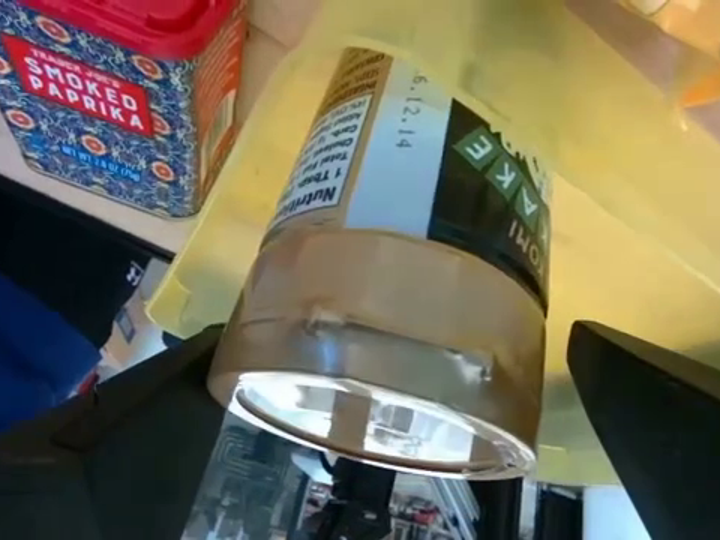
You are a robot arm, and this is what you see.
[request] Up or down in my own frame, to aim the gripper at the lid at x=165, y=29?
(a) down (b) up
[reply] b
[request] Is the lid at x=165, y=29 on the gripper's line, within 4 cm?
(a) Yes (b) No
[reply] b
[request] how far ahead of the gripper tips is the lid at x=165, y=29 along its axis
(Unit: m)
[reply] 0.025 m.
